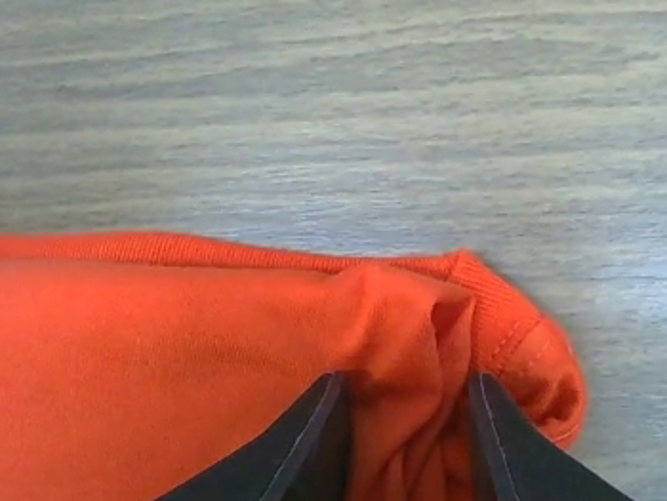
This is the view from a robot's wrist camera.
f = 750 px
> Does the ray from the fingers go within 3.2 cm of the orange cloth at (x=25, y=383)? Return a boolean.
False
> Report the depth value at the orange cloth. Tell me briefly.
Estimated at 15.7 cm.
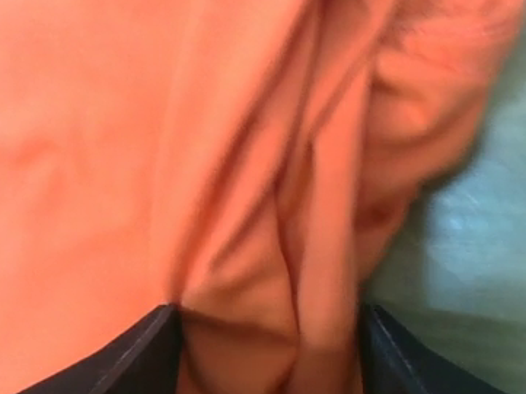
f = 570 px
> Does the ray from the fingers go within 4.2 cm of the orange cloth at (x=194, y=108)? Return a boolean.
False
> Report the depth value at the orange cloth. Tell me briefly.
Estimated at 12.1 cm.
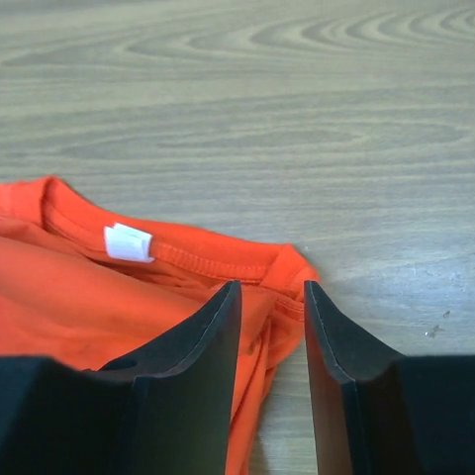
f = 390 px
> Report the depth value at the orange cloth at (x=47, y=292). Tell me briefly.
Estimated at 20.5 cm.
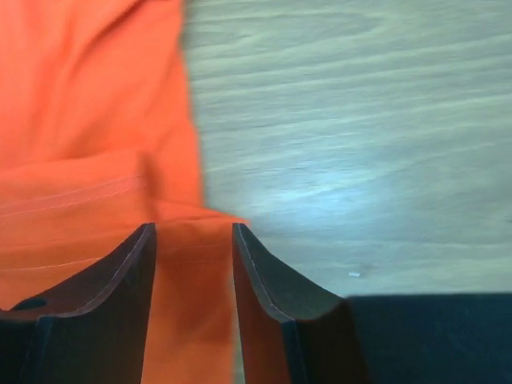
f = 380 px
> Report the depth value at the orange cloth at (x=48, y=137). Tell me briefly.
Estimated at 18.3 cm.
